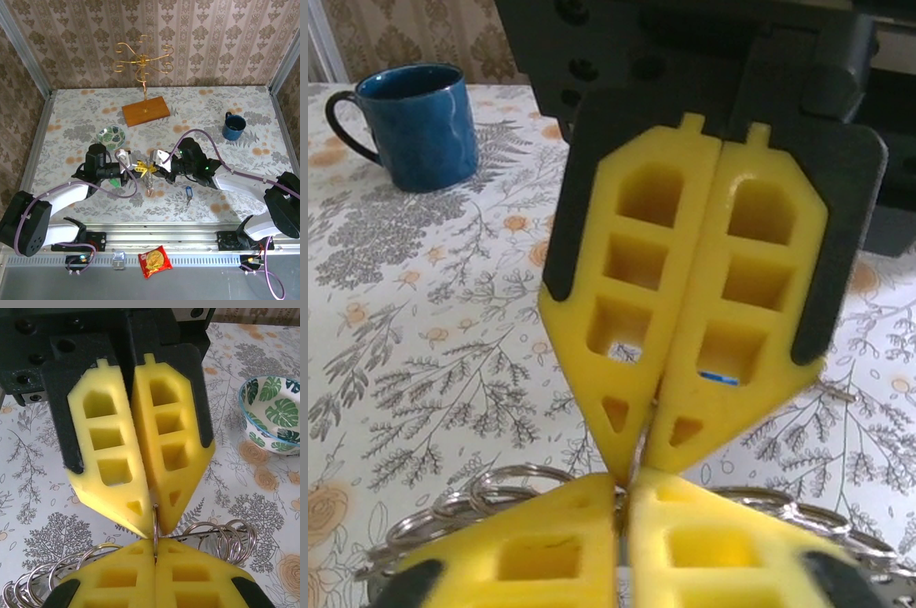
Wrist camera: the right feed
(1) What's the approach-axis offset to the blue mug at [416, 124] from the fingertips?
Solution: 37.4 centimeters.
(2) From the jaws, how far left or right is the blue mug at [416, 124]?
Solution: 15.9 centimeters to the left.
